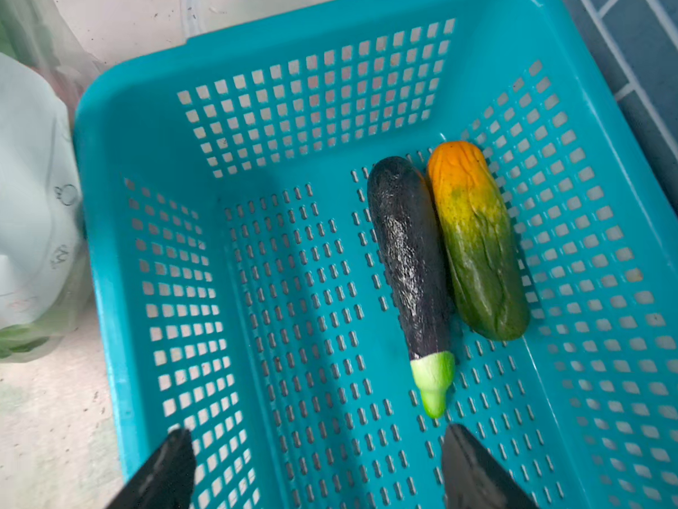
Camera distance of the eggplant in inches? 9.5 in
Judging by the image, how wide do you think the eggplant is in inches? 1.4 in
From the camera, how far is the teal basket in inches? 8.0 in
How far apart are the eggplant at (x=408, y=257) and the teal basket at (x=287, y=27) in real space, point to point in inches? 5.7 in
